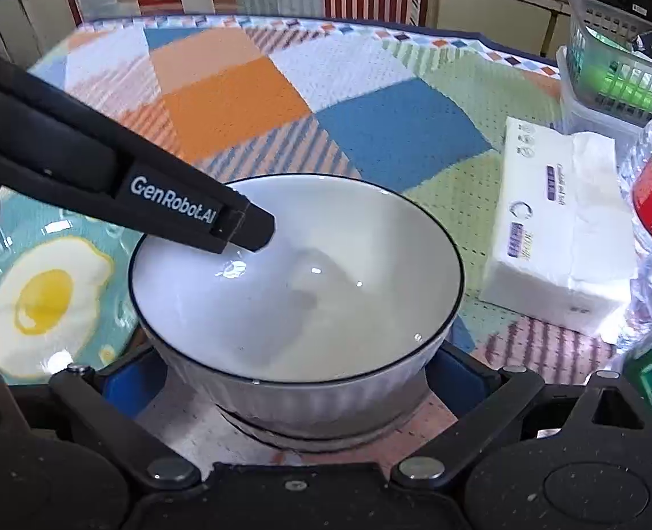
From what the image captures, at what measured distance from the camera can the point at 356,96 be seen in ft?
1.247

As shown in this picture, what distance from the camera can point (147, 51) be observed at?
1.512 ft

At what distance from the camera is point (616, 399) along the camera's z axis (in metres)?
0.077

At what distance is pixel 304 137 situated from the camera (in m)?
0.351

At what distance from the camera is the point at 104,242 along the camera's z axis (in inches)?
10.68

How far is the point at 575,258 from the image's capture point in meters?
0.217

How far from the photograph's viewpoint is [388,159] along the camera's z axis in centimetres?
33.3

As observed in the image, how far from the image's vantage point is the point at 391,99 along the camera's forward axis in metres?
0.375

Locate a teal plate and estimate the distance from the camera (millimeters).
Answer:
(38, 305), 247 millimeters

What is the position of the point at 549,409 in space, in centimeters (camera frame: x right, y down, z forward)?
(5.0, 3.2, 8.1)

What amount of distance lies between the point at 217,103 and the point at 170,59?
0.130m

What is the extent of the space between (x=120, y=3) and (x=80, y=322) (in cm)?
152.7

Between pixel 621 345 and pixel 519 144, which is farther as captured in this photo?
pixel 519 144

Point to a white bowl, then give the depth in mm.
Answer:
(301, 286), 151 mm

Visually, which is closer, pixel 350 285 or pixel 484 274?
pixel 350 285

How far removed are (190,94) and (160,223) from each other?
0.363m

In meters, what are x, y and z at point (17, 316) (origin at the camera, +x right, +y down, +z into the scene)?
(-0.215, 0.039, 0.242)

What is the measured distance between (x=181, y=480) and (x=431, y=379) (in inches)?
3.42

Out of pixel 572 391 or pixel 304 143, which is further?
pixel 304 143
